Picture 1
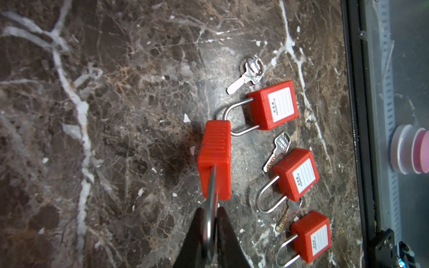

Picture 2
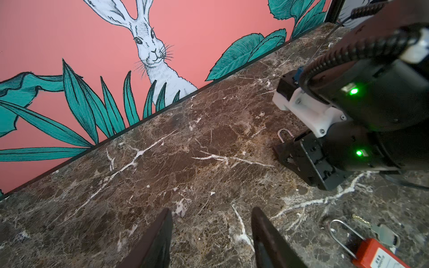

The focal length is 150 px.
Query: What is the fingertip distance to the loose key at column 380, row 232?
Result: 0.289 metres
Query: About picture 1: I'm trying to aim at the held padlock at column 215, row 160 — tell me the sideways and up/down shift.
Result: right by 0.005 metres, then up by 0.030 metres
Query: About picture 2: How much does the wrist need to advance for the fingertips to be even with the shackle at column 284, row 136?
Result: 0.220 metres
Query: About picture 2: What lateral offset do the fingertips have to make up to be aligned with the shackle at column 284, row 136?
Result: right by 0.165 metres
